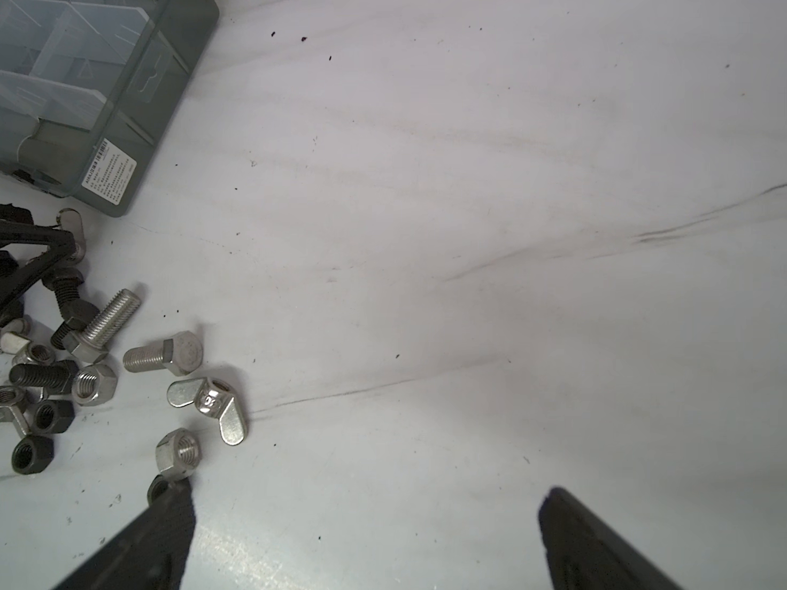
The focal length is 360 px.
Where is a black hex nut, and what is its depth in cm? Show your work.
Position in the image: (32, 452)
Endpoints: (12, 454), (53, 454)
Span in pixels = 53 - 12 = 41 px
Actual span ≈ 2.6 cm
Distance from the camera = focal length · actual span / span in pixels = 360 · 2.6 / 41 = 22.8 cm
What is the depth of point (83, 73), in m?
0.329
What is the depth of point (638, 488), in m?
0.169
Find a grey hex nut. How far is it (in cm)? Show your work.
Position in the image: (93, 388)
Endpoints: (71, 388), (116, 381)
Span in pixels = √((116 - 71)² + (388 - 381)²) = 46 px
Actual span ≈ 2.9 cm
Distance from the camera = focal length · actual span / span in pixels = 360 · 2.9 / 46 = 22.7 cm
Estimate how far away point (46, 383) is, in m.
0.241
